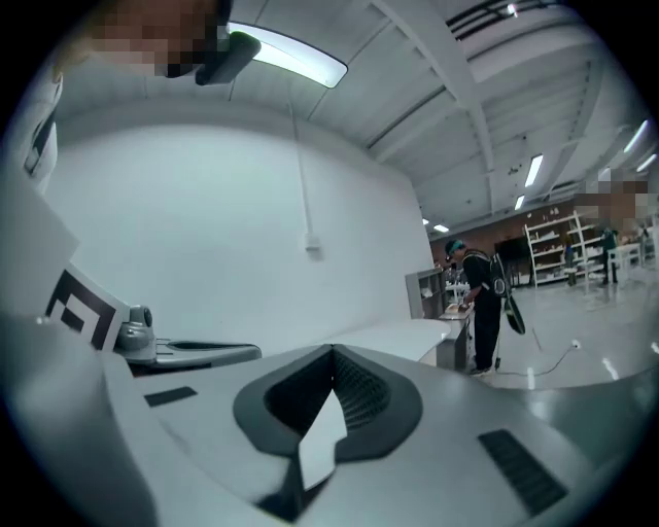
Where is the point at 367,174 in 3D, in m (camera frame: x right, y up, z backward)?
(0.350, 0.933, -1.421)

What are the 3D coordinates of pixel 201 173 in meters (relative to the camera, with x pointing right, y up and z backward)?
(-0.672, 0.475, -0.580)

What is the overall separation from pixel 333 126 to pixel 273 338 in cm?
185.1

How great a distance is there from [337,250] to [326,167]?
0.690m

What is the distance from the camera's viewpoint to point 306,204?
36.52 inches

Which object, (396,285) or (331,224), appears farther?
(396,285)

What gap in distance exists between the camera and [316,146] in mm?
1082

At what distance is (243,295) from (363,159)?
1.710 m

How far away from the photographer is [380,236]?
4.360 feet

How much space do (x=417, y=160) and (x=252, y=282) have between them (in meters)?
2.557

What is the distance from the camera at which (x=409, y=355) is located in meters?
0.510

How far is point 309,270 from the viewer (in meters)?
0.862

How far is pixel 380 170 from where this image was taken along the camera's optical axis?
1.629m

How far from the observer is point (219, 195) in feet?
2.079

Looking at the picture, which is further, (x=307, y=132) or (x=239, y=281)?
(x=307, y=132)

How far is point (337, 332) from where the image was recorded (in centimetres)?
89.3
